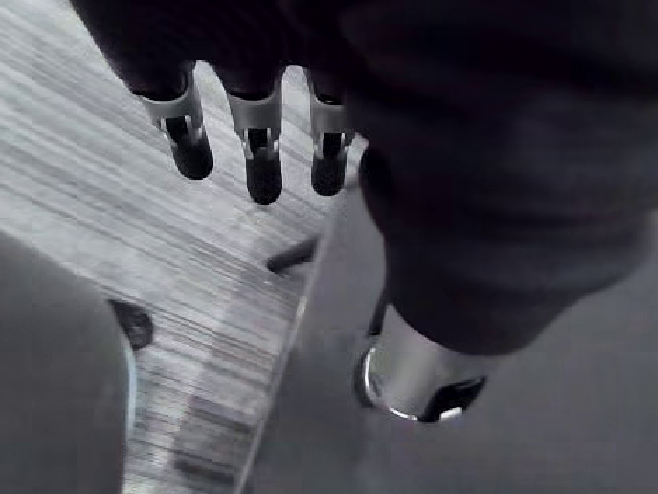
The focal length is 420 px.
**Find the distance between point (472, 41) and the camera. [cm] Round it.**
Close to 5 centimeters.

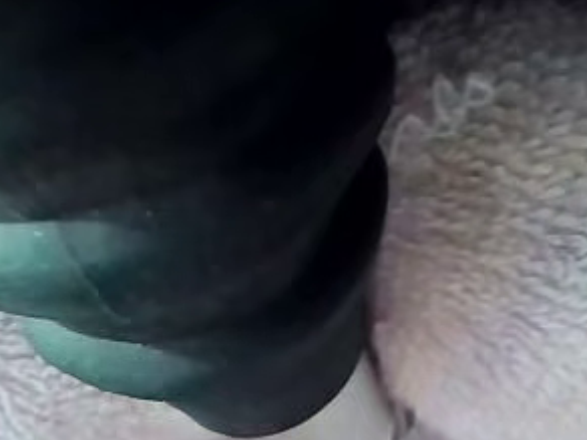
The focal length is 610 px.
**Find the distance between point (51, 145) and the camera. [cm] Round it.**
Close to 4 centimeters.

